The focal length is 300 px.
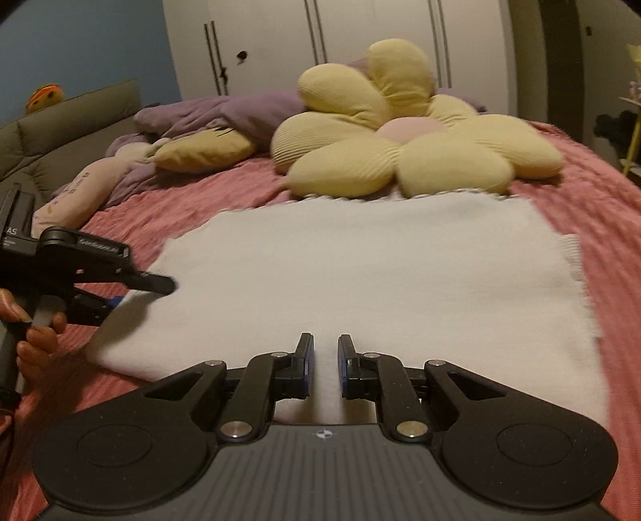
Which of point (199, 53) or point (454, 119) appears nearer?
point (454, 119)

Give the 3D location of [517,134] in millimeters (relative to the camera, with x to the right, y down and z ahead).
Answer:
(304, -215, 363)

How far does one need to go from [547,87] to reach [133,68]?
416.7cm

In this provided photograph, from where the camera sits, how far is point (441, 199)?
29.2 centimetres

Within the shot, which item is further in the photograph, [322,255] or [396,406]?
[322,255]

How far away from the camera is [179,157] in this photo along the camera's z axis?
24.92 inches

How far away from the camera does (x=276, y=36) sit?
1566mm

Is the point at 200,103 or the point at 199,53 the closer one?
the point at 200,103

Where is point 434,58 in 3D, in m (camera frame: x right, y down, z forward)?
(0.692, -1.338, 1.442)

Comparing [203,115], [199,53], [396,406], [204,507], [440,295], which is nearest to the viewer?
[204,507]

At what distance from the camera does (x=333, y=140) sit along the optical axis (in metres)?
0.487

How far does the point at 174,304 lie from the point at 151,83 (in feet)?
7.784

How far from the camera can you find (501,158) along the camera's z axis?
0.311 meters

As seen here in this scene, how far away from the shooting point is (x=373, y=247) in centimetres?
23.4

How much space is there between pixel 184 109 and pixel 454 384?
1119 mm

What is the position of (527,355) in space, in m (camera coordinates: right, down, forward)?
(0.114, 0.047, 0.135)

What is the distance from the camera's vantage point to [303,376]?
0.296 ft

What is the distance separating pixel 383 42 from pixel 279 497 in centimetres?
69.5

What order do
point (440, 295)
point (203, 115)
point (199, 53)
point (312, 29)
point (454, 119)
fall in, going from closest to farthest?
point (440, 295) < point (454, 119) < point (203, 115) < point (312, 29) < point (199, 53)

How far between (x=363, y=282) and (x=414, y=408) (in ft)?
0.468

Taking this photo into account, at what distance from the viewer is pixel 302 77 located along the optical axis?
520 mm

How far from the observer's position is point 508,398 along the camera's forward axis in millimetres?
60

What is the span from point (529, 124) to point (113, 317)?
3.313 ft
